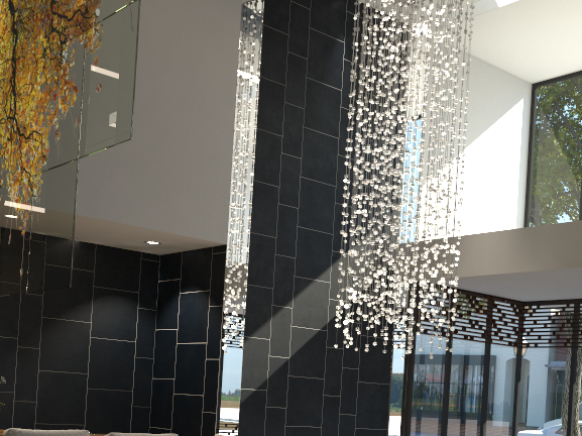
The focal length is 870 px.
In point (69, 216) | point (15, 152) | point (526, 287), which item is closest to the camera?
point (69, 216)

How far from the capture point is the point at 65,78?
4.13 metres

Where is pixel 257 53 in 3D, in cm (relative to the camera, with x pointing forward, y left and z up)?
(980, 36, 170)

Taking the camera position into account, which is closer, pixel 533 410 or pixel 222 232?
pixel 222 232

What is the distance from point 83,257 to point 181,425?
2.11 meters

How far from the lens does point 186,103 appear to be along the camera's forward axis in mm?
9090

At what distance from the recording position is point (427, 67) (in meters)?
9.33

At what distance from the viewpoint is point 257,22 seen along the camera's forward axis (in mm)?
9850

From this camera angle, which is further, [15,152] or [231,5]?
[231,5]

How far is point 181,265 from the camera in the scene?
981 cm

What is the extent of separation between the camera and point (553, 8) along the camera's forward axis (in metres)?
10.9

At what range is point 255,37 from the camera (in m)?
9.80

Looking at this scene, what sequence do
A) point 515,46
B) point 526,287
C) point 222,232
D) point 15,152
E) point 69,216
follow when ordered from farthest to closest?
point 515,46 > point 526,287 > point 222,232 > point 15,152 > point 69,216

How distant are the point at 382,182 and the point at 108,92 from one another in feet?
21.5

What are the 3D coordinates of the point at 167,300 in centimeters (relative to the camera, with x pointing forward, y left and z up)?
(990, 140, -93)

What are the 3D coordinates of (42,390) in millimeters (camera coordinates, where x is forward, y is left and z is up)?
(8983, 2629, -1799)

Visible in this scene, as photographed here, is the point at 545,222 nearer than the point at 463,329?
No

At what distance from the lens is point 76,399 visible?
9222mm

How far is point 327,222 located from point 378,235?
67 cm

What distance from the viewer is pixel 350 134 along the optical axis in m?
10.6

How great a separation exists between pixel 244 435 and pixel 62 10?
582 cm

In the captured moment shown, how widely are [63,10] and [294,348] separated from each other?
6009mm

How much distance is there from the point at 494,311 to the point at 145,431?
5.12 metres
